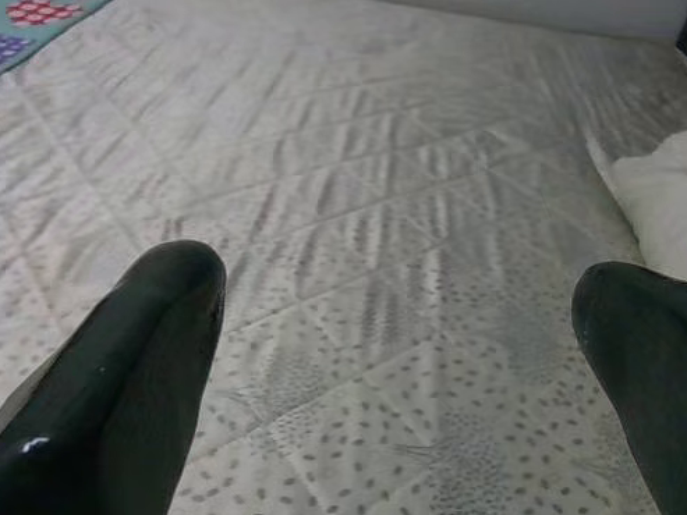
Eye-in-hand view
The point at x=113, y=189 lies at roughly 0.661 meters from the camera.
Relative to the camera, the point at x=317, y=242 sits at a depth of 0.624 meters.
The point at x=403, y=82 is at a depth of 0.953 meters.
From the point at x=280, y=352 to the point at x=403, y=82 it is 0.607 meters.
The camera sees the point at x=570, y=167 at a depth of 0.805 meters.
